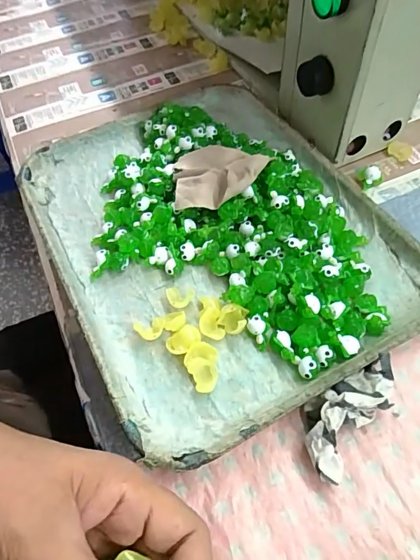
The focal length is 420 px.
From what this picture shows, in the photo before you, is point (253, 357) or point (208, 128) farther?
point (208, 128)

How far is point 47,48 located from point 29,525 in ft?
2.059

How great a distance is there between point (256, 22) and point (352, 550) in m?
0.601

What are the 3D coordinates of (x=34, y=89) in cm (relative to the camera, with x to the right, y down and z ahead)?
(-22.7, -24.6, 53.3)

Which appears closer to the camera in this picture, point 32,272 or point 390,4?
point 390,4

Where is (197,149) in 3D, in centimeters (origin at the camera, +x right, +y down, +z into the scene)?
(-1.2, -12.4, 39.6)

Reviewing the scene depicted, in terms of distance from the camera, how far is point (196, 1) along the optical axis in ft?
1.980

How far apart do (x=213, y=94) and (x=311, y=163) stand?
6.20 inches

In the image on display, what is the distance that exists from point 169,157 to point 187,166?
1.49 inches

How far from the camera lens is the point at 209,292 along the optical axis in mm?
338

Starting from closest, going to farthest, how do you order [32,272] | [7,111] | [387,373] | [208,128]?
[387,373] → [208,128] → [7,111] → [32,272]

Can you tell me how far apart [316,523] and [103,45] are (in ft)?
2.062

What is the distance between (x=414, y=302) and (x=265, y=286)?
116 millimetres

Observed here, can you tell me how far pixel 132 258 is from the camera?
35.8 centimetres

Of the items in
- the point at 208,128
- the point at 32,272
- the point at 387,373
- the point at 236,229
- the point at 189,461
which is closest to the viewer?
the point at 189,461

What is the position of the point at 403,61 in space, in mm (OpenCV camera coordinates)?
(160, -181, 343)

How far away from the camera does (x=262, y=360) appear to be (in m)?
0.306

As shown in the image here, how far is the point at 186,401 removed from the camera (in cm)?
29.2

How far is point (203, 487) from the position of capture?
0.265 metres

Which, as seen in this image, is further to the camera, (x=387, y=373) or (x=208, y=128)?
(x=208, y=128)

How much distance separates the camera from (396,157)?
424 millimetres

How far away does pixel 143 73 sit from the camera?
54.5cm

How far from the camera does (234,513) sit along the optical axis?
0.258m
